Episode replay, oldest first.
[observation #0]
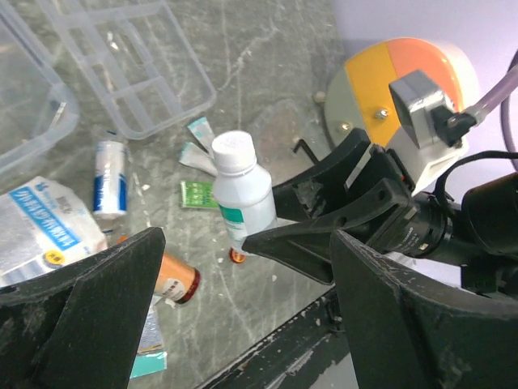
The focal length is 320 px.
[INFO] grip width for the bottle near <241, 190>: 0.043 metres
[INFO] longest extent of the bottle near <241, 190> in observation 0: 0.078 metres
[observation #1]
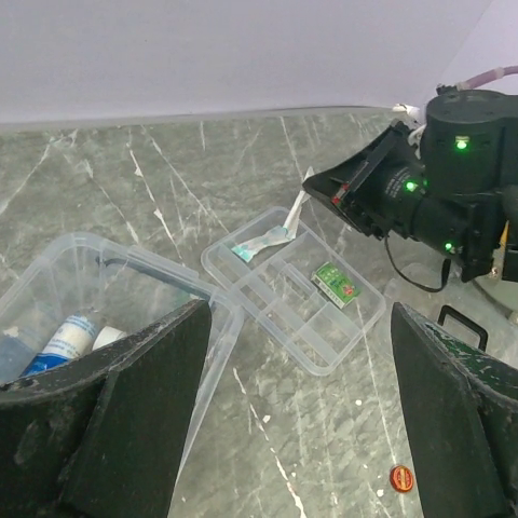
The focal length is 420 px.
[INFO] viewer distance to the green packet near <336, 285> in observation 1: 0.572 metres
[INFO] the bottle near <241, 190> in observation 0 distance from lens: 0.219 metres
